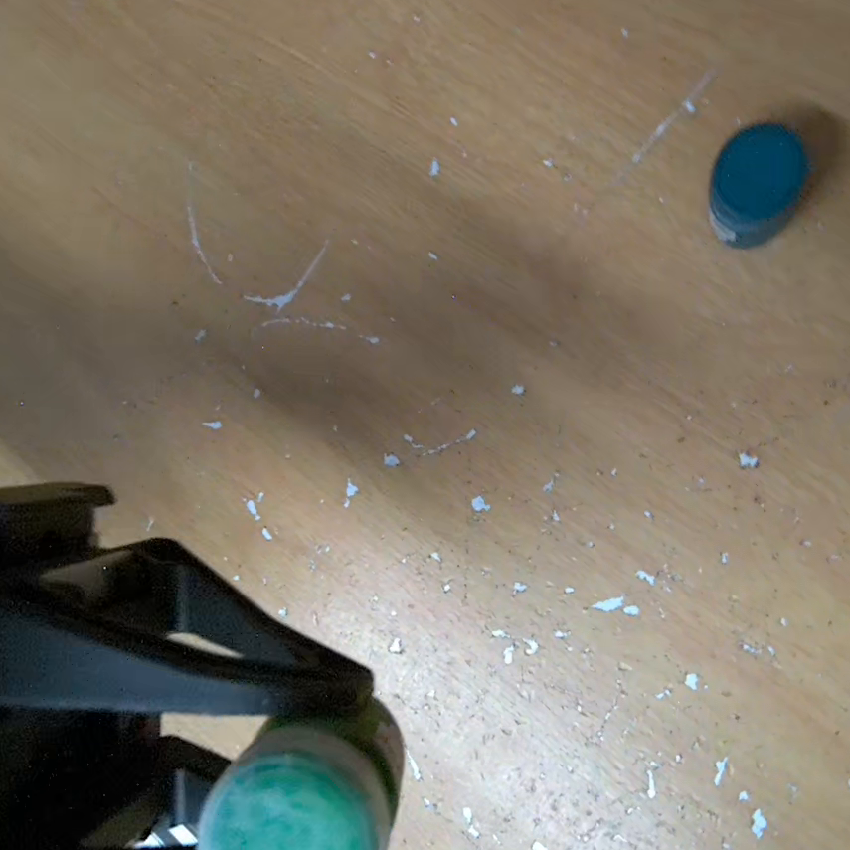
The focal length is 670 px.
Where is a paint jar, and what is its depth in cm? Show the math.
Location: (298, 811)
Edge pixels: (211, 791), (388, 838)
Span in the image = √((388 − 211)² + (838 − 791)²) = 183 px
Actual span ≈ 3.2 cm
Distance = focal length × actual span ÷ span in the image = 670 × 3.2 ÷ 183 = 11.7 cm
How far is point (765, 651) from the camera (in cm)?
28.0
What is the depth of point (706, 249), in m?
0.280
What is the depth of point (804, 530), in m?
0.273
